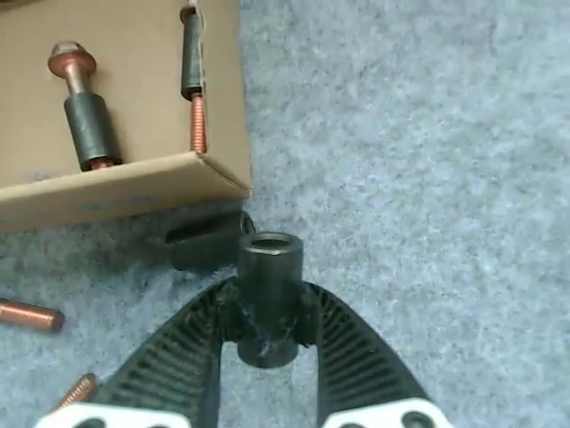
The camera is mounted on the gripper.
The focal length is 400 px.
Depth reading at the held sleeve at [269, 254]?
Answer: 10.4 centimeters
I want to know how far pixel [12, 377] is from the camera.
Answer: 19.0 centimeters
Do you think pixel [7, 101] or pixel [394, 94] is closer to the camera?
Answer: pixel [394, 94]
